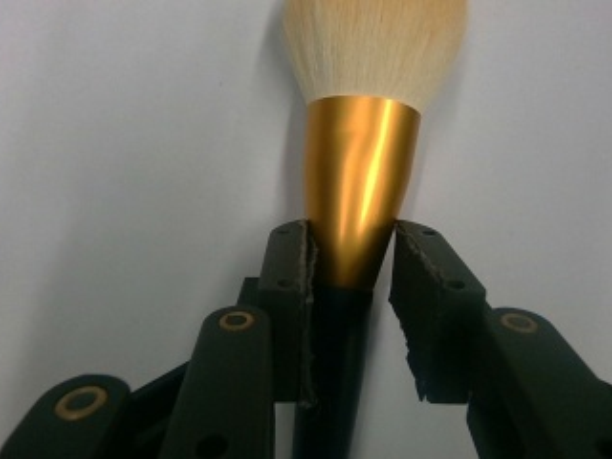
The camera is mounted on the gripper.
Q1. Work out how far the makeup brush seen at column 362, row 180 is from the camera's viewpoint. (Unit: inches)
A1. Roughly 3.5 inches.

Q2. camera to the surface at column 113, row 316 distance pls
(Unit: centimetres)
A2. Its depth is about 11.6 centimetres.

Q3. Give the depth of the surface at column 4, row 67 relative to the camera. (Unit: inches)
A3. The camera is 4.8 inches from the surface at column 4, row 67.

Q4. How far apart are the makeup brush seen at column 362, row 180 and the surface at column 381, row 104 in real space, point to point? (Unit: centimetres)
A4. About 1.6 centimetres, straight-line.

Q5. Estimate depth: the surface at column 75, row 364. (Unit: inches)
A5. 4.5 inches from the camera.

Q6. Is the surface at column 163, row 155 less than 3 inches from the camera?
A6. no

